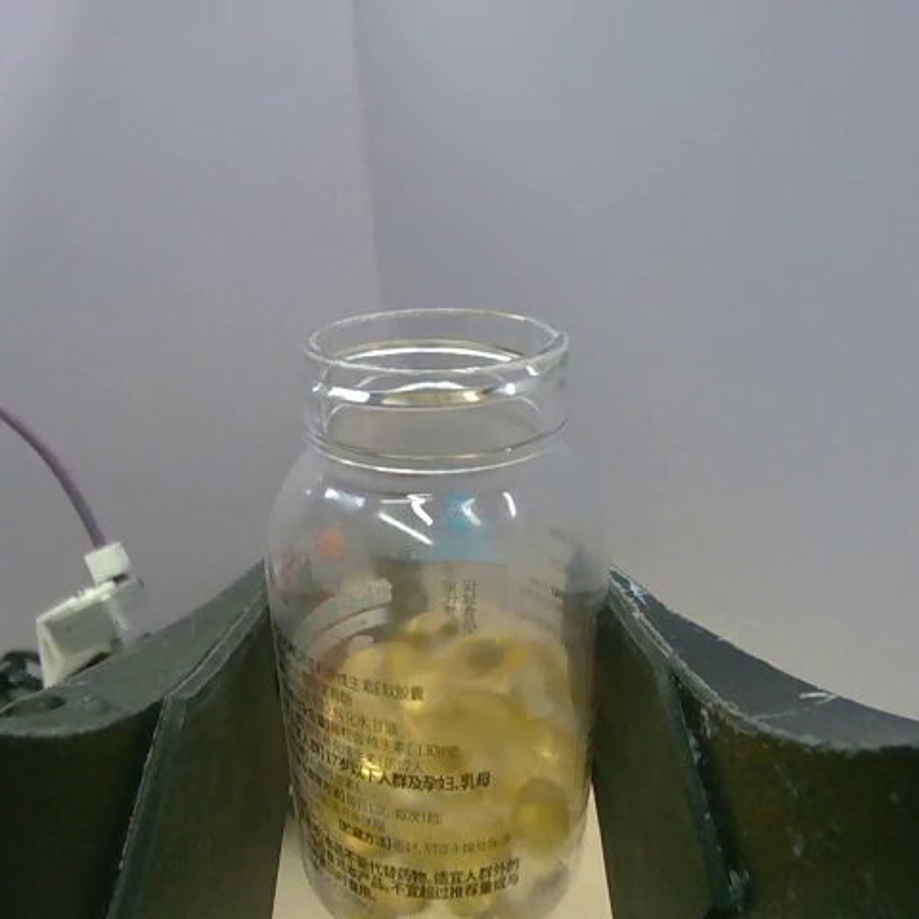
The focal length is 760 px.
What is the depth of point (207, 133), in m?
0.488
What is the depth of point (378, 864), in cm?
10.7
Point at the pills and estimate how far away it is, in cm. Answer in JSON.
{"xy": [464, 776], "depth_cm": 10.1}
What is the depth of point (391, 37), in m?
0.466
